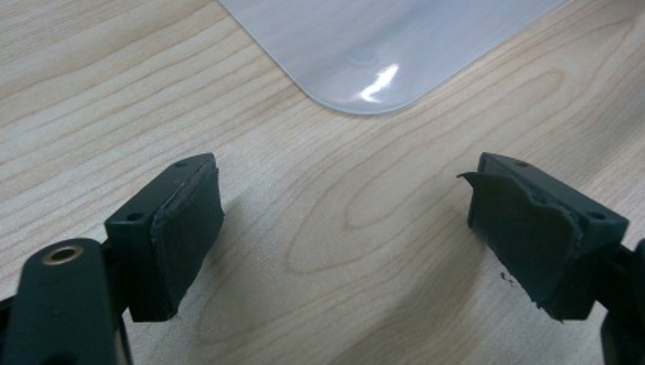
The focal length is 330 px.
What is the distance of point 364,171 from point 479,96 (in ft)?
0.18

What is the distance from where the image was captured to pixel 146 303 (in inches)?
2.58

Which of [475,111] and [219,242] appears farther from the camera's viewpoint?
[475,111]

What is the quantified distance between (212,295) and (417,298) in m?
0.06

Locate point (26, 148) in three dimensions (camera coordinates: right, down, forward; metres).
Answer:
(-0.102, -0.012, 0.112)

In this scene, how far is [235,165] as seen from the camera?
0.11 m

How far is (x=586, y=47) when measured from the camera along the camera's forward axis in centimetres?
13.4

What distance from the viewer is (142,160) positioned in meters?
0.11

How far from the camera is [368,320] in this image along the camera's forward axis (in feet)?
0.30

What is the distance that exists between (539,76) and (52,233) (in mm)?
178

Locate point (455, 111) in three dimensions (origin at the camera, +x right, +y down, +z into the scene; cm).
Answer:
(4.8, -2.6, 12.0)

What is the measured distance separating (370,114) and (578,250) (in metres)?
0.07

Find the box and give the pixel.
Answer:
(381, 46)

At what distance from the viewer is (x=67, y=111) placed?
4.67 inches

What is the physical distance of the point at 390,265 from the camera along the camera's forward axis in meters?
0.10

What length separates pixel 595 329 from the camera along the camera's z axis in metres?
0.09

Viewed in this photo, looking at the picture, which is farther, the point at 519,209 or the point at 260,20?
the point at 260,20

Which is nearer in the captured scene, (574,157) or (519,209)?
(519,209)
